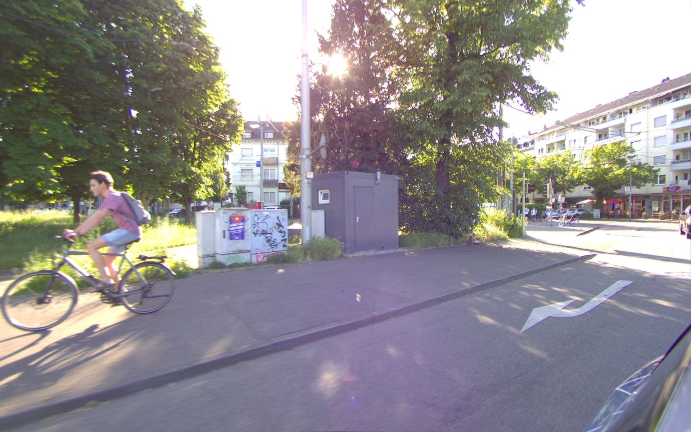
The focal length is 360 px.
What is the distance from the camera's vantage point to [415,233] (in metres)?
14.3

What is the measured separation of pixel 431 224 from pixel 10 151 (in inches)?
647

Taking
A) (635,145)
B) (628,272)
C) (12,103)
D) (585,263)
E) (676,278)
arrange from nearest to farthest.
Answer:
(676,278), (628,272), (585,263), (12,103), (635,145)

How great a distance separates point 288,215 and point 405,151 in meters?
10.3

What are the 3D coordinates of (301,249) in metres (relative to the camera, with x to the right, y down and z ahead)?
(-1.11, 1.02, 10.08)

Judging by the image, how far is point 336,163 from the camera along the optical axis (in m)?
15.6

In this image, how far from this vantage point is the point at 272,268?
27.4ft

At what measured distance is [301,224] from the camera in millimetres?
10612

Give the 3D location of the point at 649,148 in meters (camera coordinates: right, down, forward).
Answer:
(45.54, -8.94, 52.66)

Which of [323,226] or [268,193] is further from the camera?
[268,193]

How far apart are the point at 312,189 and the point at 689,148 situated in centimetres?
6074

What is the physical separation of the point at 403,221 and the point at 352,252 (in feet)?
16.1

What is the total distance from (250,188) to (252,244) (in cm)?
5502

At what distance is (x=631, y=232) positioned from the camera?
72.0ft

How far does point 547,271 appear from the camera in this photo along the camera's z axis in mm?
9038

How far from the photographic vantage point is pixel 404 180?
1739 cm

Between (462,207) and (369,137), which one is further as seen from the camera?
(369,137)

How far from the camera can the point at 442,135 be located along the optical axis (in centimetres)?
1635

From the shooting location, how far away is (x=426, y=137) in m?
15.2

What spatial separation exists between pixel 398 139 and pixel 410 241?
14.8ft

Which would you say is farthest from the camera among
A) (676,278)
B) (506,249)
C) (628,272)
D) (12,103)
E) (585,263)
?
(12,103)

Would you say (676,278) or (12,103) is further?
(12,103)

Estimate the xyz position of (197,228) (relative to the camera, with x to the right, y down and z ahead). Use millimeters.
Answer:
(-3613, 408, 8992)
